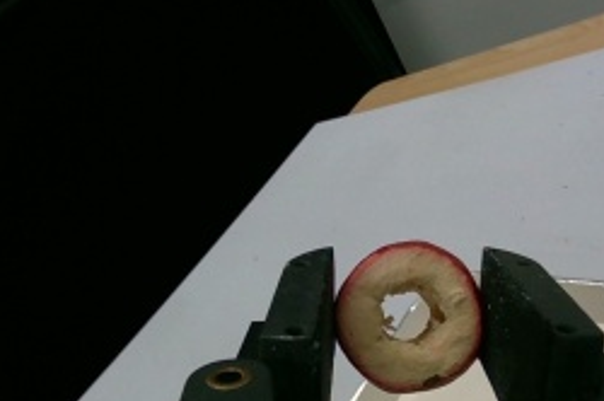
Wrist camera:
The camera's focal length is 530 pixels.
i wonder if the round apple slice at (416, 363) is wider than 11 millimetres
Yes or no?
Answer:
yes
